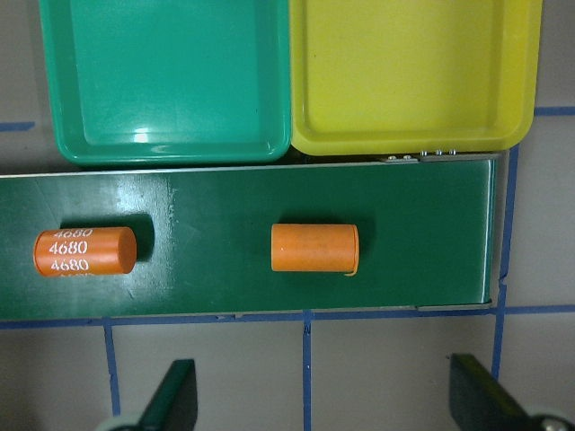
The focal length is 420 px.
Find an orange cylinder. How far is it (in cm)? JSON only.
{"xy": [86, 250], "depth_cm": 39.5}
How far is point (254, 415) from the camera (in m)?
0.53
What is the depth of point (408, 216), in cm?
42.0
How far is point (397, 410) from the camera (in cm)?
53.5
